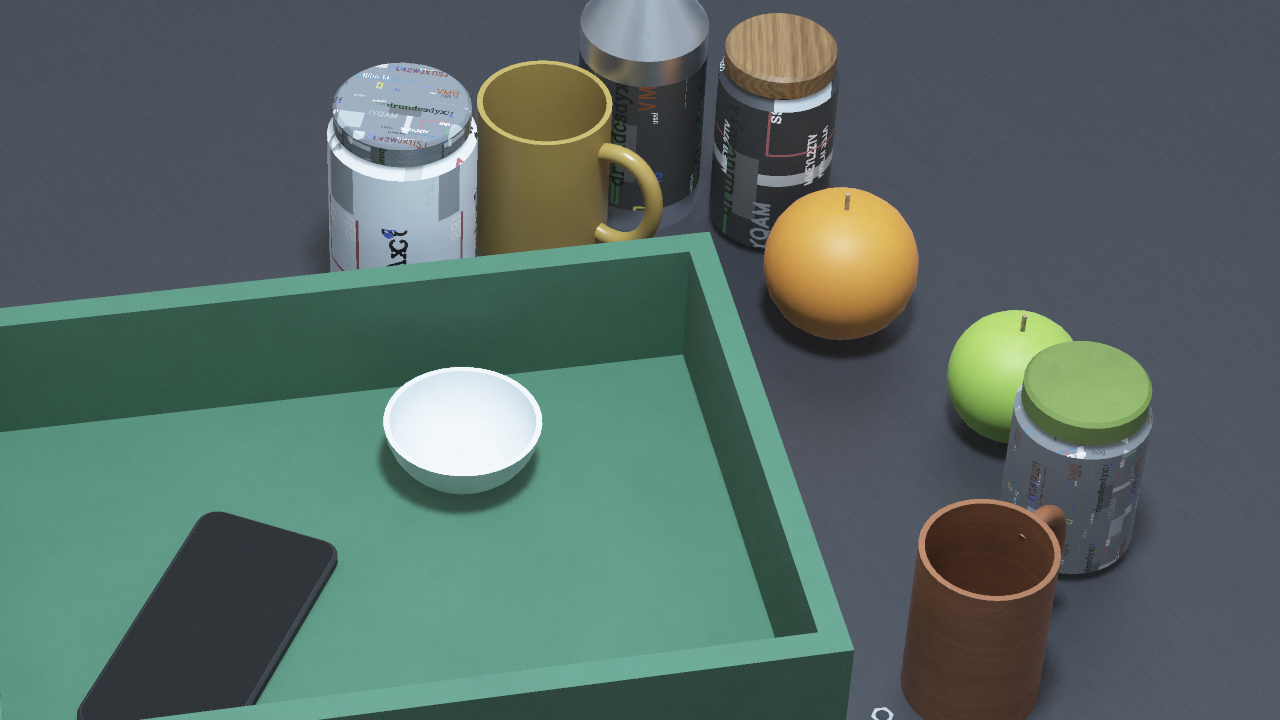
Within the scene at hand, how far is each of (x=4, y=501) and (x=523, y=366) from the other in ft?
0.91

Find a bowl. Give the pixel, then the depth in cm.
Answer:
(462, 429), 186.7 cm

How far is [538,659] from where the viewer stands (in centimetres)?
175.7

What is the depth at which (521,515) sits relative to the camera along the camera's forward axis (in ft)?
6.00

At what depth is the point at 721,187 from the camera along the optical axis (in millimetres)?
1976

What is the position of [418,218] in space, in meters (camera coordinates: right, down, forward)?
(-0.114, -0.073, 1.874)

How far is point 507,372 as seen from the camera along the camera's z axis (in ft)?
6.25

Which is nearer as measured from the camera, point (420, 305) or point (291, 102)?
point (420, 305)

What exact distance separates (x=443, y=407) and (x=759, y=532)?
0.623ft

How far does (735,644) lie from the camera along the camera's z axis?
5.484 ft

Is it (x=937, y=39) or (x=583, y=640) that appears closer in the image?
(x=583, y=640)

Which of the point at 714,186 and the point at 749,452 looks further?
the point at 714,186

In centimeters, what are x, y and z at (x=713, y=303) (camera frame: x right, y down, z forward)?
(3.7, -2.9, 184.5)

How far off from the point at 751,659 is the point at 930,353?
1.058ft

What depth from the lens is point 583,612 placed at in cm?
178.2

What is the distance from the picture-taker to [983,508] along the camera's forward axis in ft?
5.65

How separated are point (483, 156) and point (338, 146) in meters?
0.09

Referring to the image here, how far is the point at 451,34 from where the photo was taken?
212.4cm

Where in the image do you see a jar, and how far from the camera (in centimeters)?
(1081,447), 175.7 centimeters
